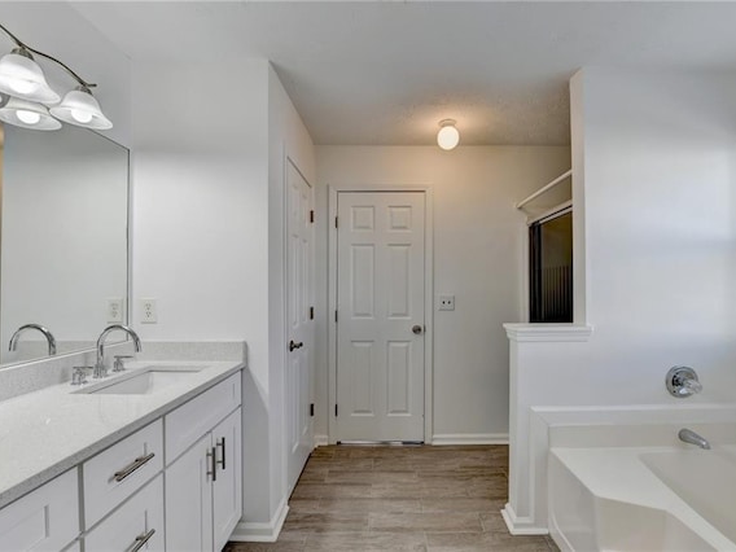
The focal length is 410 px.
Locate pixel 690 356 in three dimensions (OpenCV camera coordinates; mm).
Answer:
(1646, 413, 2010)

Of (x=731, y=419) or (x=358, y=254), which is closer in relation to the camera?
(x=731, y=419)

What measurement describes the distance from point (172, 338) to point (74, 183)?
79cm

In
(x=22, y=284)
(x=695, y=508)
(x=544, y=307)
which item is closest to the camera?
(x=22, y=284)

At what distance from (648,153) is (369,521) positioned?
2384 millimetres

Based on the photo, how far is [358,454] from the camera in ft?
9.77

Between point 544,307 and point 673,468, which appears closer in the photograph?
point 673,468

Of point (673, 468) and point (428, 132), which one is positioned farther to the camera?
point (428, 132)

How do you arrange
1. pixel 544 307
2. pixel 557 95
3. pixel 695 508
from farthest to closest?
1. pixel 544 307
2. pixel 557 95
3. pixel 695 508

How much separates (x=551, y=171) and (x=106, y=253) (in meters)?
3.02

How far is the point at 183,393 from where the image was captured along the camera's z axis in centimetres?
142

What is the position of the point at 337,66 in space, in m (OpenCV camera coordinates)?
(-0.15, -1.05, 2.03)

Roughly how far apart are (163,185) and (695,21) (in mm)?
2443

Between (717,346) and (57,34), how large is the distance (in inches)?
130

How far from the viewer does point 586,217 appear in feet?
6.63

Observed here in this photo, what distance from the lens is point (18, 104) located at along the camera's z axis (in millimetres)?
1436

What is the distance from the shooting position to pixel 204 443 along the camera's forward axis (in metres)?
1.59

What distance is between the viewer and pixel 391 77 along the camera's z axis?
2118mm

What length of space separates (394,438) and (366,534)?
1.19 meters

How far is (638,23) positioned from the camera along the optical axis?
165 centimetres

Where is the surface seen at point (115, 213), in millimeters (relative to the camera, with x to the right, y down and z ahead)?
(-1173, -293, 1936)

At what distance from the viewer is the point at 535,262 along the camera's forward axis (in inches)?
118

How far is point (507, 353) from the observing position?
313 centimetres
